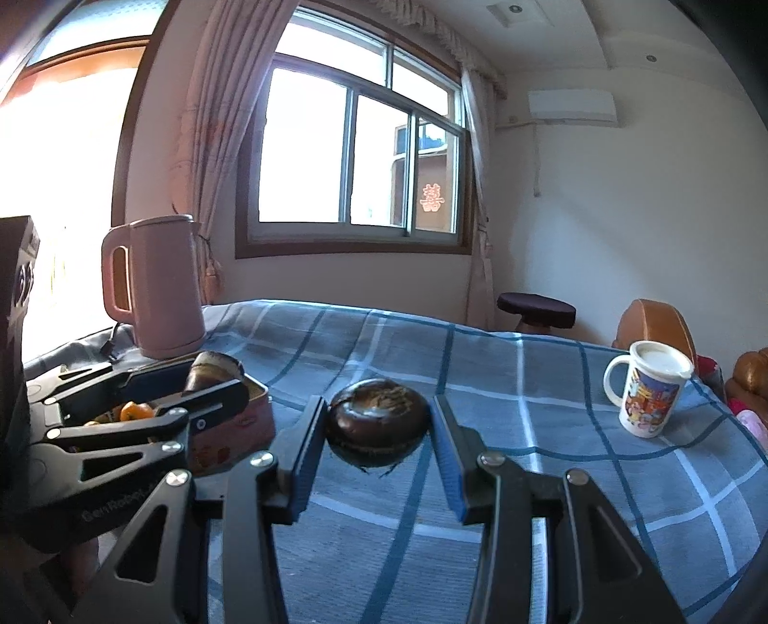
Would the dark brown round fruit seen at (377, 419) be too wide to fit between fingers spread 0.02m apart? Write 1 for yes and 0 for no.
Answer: 1
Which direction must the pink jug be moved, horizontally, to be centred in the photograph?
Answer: Right.
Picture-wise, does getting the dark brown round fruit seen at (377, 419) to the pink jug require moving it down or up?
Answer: Up.
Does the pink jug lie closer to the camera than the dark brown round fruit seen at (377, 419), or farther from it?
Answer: Farther.
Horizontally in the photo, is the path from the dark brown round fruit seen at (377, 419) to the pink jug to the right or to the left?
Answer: Left.
